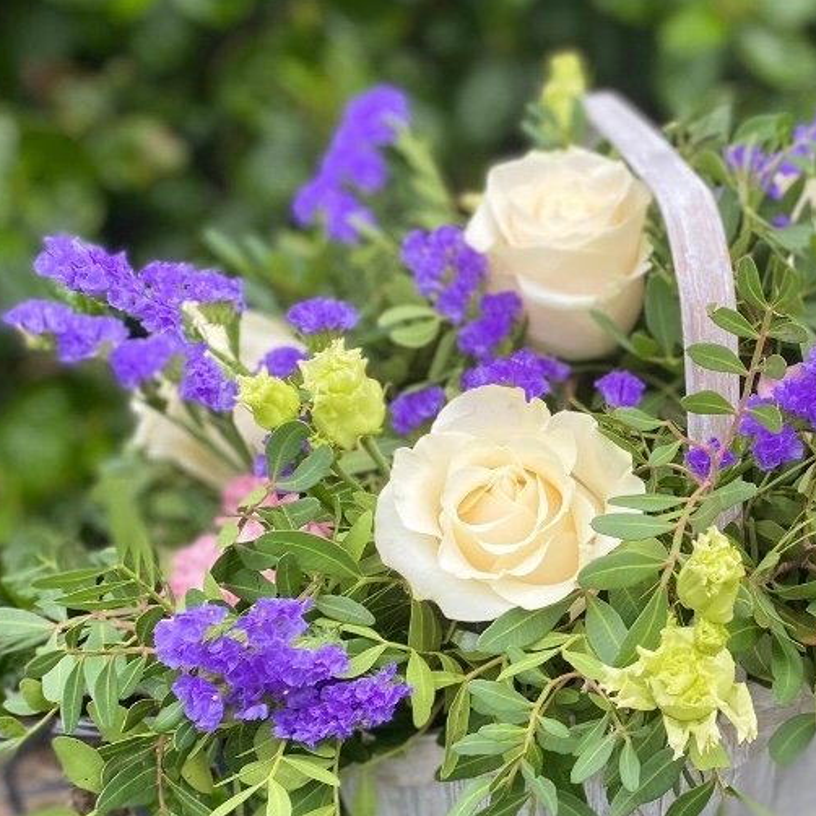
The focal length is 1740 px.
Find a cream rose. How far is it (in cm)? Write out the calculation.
Pixel: (498, 503)
Opposite edges: (387, 564), (612, 441)
Apparent span = √((612 − 387)² + (564 − 441)²) = 256 px
Real span ≈ 7.1 cm
Depth = focal length × real span ÷ apparent span = 1740 × 7.1 ÷ 256 = 48.3 cm
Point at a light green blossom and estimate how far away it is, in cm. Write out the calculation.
Pixel: (685, 691)
Opposite edges: (608, 668), (756, 730)
Apparent span = √((756 − 608)² + (730 − 668)²) = 160 px
Real span ≈ 4.2 cm
Depth = focal length × real span ÷ apparent span = 1740 × 4.2 ÷ 160 = 45.7 cm
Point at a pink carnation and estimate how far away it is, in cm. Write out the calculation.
Pixel: (208, 543)
Opposite edges: (169, 584), (293, 494)
Apparent span = √((293 − 169)² + (584 − 494)²) = 153 px
Real span ≈ 4.9 cm
Depth = focal length × real span ÷ apparent span = 1740 × 4.9 ÷ 153 = 55.7 cm
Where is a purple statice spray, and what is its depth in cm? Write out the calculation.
Pixel: (272, 673)
Opposite edges: (155, 638), (392, 709)
Apparent span = √((392 − 155)² + (709 − 638)²) = 247 px
Real span ≈ 6.6 cm
Depth = focal length × real span ÷ apparent span = 1740 × 6.6 ÷ 247 = 46.5 cm
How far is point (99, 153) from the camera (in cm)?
96.1
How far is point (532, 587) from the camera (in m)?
0.479
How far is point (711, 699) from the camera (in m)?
0.452
